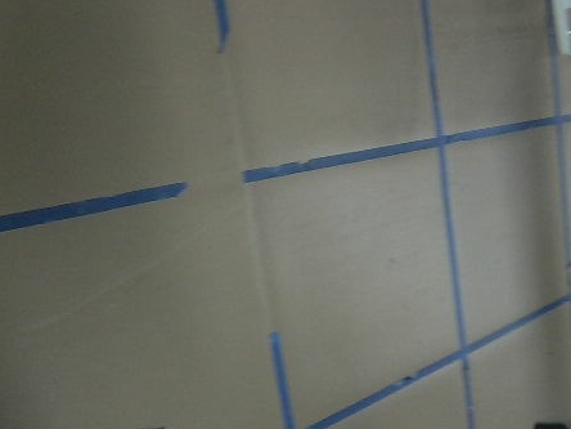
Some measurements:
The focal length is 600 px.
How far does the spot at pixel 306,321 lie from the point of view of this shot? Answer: 52.2 centimetres
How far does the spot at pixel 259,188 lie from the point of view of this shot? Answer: 48.7 centimetres
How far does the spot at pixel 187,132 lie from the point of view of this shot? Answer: 45.0 centimetres
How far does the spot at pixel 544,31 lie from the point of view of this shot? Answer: 69.2 centimetres
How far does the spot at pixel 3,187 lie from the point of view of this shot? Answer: 38.3 centimetres
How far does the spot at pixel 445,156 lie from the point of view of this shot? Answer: 60.9 centimetres
